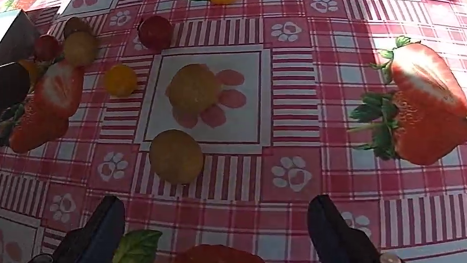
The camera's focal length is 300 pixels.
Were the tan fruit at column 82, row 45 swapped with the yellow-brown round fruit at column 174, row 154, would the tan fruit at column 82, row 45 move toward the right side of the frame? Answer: Yes
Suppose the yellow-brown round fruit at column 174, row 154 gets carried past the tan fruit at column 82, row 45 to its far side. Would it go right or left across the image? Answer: Left
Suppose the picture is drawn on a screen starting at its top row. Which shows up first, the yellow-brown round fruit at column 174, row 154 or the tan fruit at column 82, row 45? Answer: The tan fruit
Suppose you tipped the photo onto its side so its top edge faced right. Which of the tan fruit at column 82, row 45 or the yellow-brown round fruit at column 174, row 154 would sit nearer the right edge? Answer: The tan fruit
